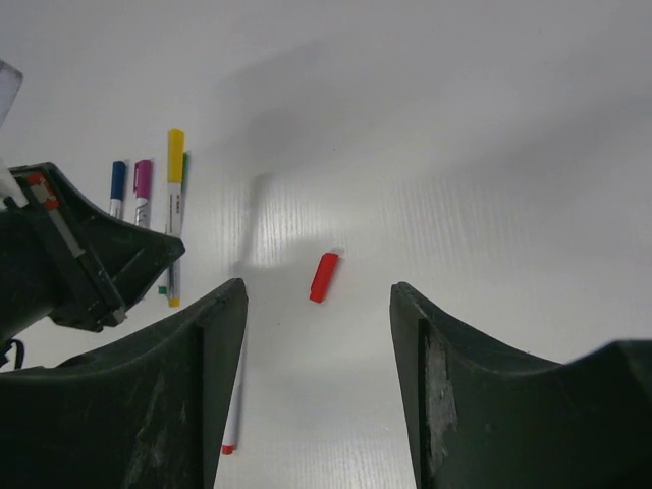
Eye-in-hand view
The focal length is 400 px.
Q: in the photo, does the red cap at 327,267 have to go down or up to get to the yellow cap at 175,137?
A: up
Q: would the gripper's fingertips end up beyond the yellow cap at 175,137 after going 48 centimeters forward? (yes/no)
A: yes
Q: gripper goes 60 centimeters forward, fingertips short of the blue-capped pen at 118,173? (yes/no)
A: no
Q: From the camera's view, does the yellow cap at 175,137 sit left or right of the gripper?
A: left
